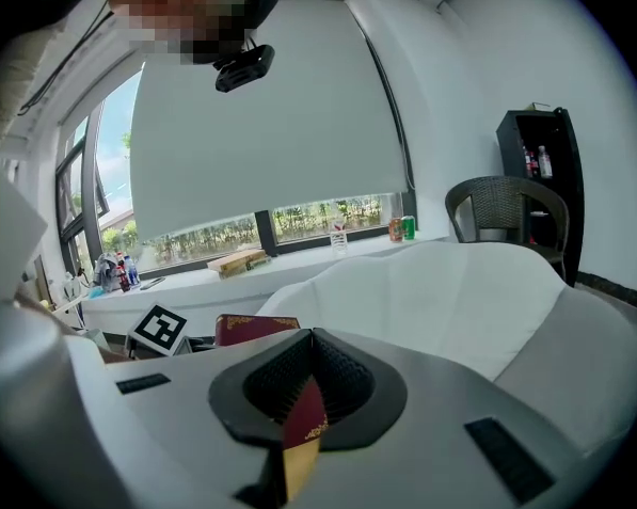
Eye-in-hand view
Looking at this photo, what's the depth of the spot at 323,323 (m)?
0.427 m.
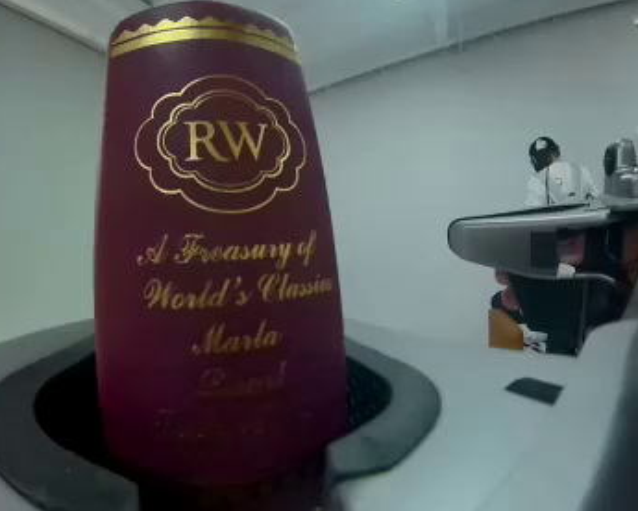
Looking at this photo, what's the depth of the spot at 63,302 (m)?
1.093 m.
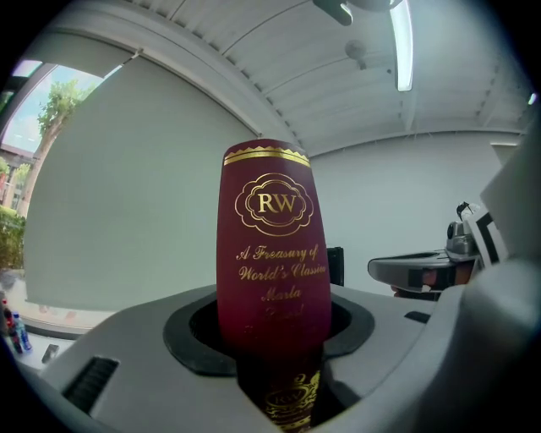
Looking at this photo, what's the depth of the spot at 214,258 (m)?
0.945 m.
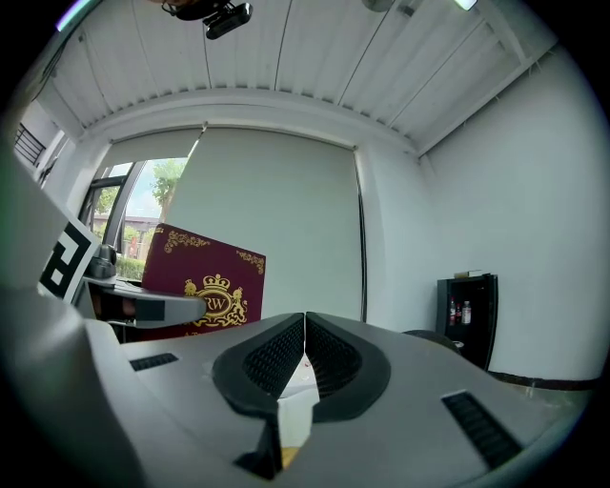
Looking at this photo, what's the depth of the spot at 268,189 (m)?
1.148 m.
